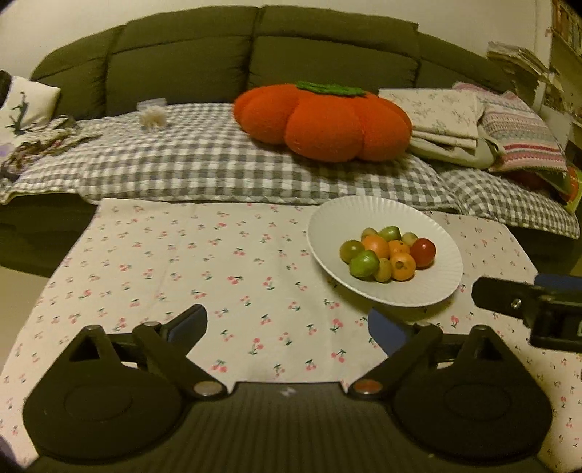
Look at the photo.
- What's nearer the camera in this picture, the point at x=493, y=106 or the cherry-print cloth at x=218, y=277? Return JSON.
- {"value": "cherry-print cloth at x=218, y=277"}
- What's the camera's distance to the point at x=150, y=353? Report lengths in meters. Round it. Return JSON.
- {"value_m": 0.07}
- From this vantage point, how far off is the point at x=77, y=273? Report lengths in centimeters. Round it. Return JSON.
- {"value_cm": 29}
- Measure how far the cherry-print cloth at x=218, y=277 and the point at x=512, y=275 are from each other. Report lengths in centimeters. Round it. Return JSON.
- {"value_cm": 46}
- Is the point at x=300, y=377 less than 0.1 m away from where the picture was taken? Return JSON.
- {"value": false}
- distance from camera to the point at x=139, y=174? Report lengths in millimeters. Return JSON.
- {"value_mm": 408}
